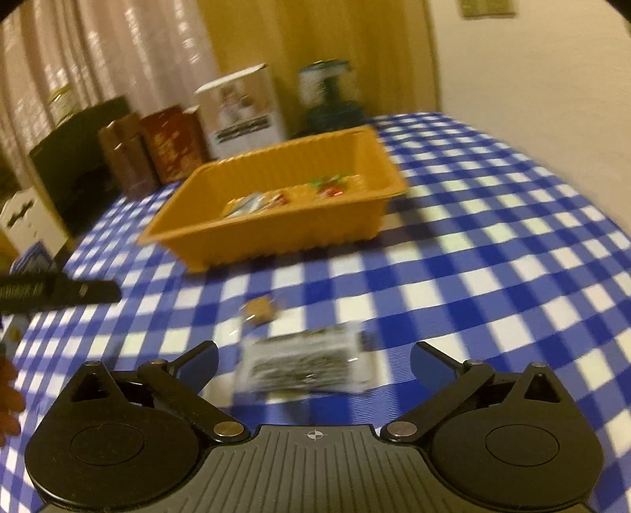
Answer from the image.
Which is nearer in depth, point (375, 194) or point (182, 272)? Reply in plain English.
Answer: That would be point (375, 194).
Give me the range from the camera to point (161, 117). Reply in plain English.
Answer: 48.4 cm from the camera.
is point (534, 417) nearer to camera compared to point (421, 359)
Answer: Yes
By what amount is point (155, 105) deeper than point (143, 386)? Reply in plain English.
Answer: 113.9 cm more distance.
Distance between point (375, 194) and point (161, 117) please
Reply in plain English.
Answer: ~50.8 cm
